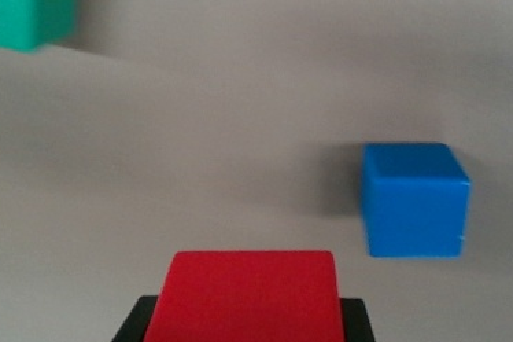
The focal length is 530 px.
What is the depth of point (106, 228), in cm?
34.2
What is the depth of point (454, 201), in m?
0.28
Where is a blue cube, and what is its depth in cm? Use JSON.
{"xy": [416, 186], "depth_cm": 27.4}
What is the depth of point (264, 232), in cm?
34.1
